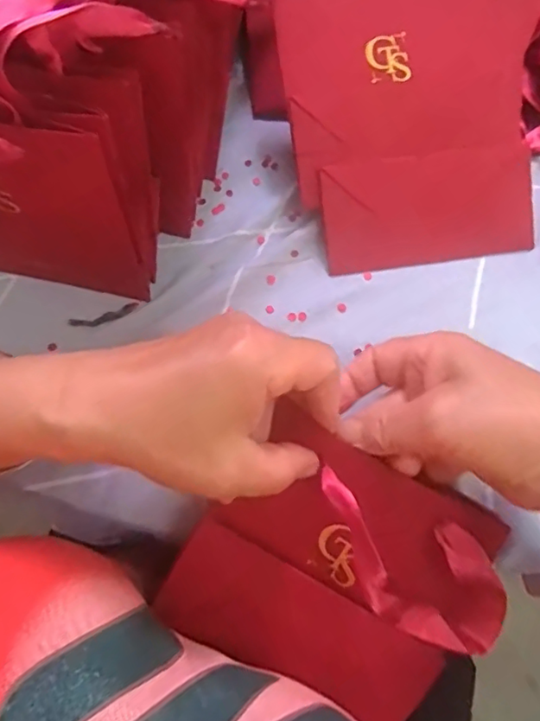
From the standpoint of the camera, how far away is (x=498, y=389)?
0.232 metres

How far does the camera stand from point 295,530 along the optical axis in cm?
29.5

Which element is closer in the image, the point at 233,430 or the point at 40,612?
the point at 233,430

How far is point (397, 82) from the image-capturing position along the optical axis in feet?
1.098

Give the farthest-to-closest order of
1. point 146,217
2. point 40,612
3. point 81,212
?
point 146,217
point 81,212
point 40,612

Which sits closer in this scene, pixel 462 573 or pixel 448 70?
pixel 462 573

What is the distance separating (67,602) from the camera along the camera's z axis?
10.41 inches

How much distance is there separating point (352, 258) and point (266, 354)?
0.486ft

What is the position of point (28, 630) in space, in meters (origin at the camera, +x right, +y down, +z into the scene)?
(-0.095, 0.105, 0.248)

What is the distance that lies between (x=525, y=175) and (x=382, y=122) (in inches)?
4.05

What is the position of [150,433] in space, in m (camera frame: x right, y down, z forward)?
(-0.046, 0.026, 0.231)

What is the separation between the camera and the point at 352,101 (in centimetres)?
33.2

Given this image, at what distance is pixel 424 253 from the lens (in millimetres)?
358

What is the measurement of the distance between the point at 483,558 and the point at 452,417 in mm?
85

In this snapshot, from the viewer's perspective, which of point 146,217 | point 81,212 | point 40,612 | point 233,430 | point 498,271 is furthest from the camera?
point 498,271

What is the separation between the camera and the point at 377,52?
33.1 centimetres

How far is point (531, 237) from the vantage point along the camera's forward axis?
0.355 m

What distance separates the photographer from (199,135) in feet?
1.074

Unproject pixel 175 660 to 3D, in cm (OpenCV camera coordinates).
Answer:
(-4.0, 12.8, 27.0)

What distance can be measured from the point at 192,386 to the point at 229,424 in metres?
0.021

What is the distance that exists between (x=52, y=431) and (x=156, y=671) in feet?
0.358

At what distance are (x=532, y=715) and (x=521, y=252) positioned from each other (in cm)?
96.0

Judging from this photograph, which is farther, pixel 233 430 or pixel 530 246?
pixel 530 246
